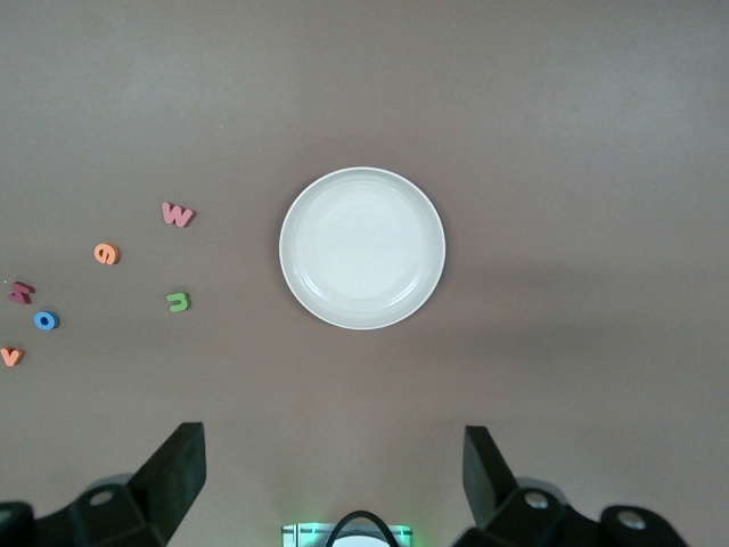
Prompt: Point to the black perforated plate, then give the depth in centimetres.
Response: I don't see a black perforated plate.

